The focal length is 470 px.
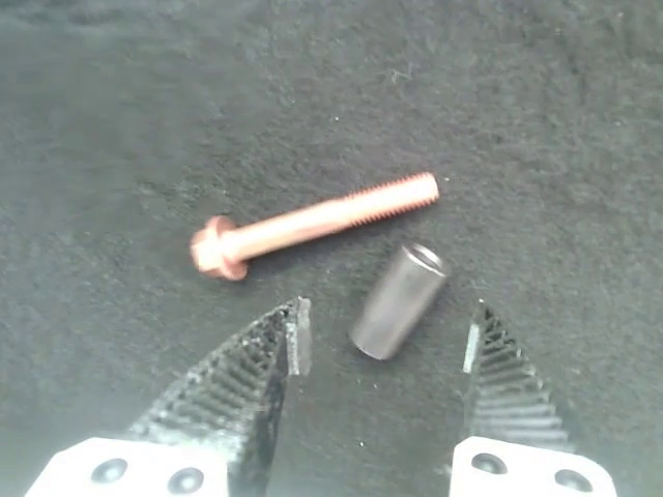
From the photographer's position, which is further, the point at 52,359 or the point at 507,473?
the point at 52,359

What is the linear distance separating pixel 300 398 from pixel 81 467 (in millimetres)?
99

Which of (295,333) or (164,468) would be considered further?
(295,333)

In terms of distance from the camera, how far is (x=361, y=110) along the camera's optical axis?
0.445 ft

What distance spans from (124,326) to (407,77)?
13.1cm

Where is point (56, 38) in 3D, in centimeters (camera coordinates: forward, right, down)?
(14.6, -9.0, -6.6)

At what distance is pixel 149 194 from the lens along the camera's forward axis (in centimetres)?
15.5

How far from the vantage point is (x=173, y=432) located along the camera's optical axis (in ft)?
0.284

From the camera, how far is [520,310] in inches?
5.70

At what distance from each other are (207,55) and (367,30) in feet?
0.157

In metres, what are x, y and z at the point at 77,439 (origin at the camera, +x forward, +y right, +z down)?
(0.192, -0.109, 0.078)

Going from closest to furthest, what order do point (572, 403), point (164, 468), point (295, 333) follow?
point (164, 468)
point (295, 333)
point (572, 403)

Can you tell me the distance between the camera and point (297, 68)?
0.136 meters

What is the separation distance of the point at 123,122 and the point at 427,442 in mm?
148

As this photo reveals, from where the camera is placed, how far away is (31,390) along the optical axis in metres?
0.189

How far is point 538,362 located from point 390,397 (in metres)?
0.050

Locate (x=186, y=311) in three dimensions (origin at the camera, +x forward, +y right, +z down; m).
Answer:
(0.165, -0.055, 0.022)

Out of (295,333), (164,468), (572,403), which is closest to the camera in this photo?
(164,468)

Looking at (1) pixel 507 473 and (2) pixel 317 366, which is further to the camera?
(2) pixel 317 366

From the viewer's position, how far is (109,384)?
18.1 cm

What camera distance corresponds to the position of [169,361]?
17.3 cm

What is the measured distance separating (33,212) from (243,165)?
81 millimetres

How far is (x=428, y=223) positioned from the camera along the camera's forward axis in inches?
5.57
